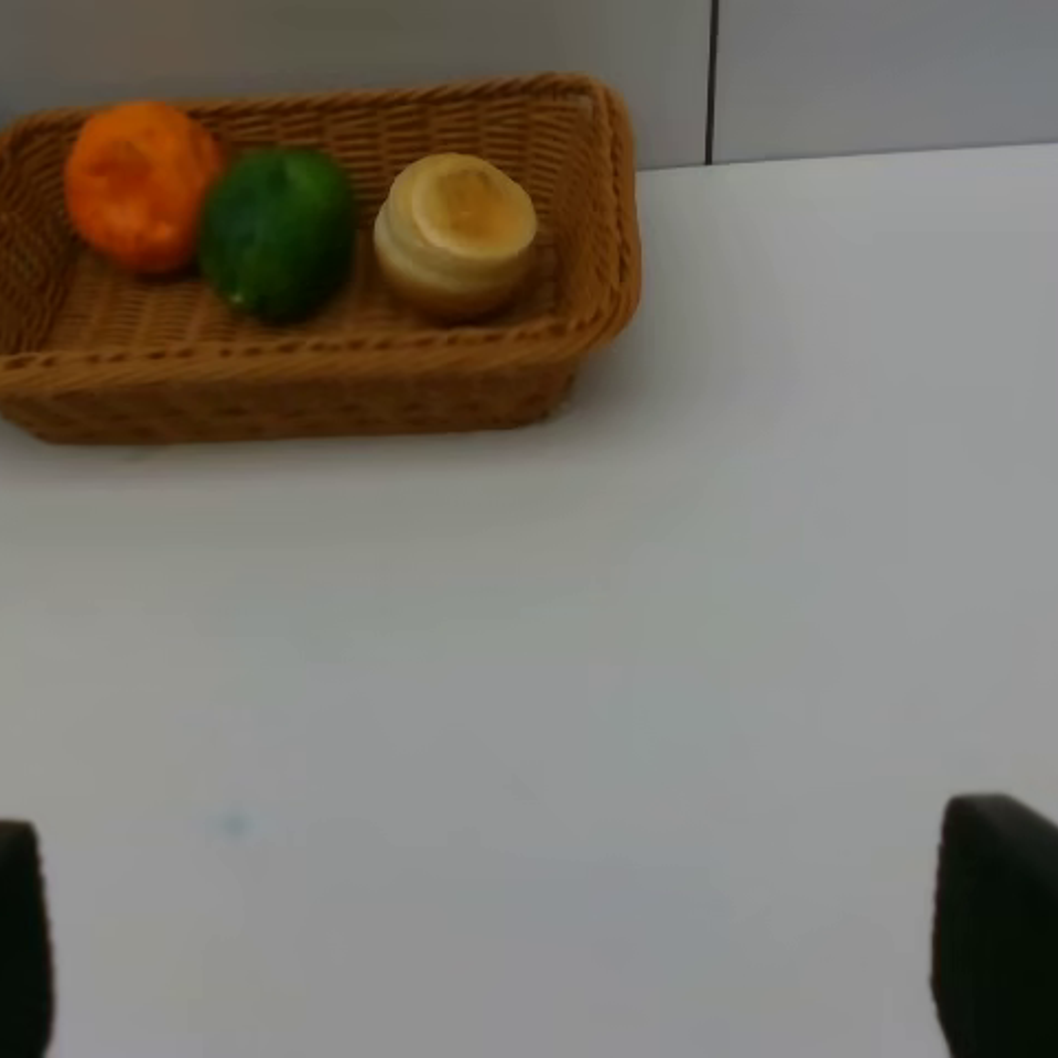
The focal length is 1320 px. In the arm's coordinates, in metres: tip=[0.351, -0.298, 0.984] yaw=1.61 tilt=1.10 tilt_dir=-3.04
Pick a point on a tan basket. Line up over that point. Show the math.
Tan basket: pixel (274, 397)
Going straight down, the gripper lands: below the picture
Offset right in the picture ≈ -0.099 m
Offset up in the picture ≈ 0.327 m
Picture right, in the arm's axes = (cos(yaw), sin(yaw)) = (cos(1.61), sin(1.61)) = (-0.039, 0.999)
Picture up, in the arm's axes = (-sin(yaw), cos(yaw)) = (-0.999, -0.039)
Move = offset right × picture right + offset up × picture up = -0.099 × (-0.039, 0.999) + 0.327 × (-0.999, -0.039) = (-0.323, -0.112) m
Target = tip + move = (0.351, -0.298) + (-0.323, -0.112) = (0.028, -0.410) m
Distance to move = √((-0.323)² + (-0.112)²) = 0.342 m
Lined up to begin with (within 0.02 m)? 0.342 ≥ 0.02, so no
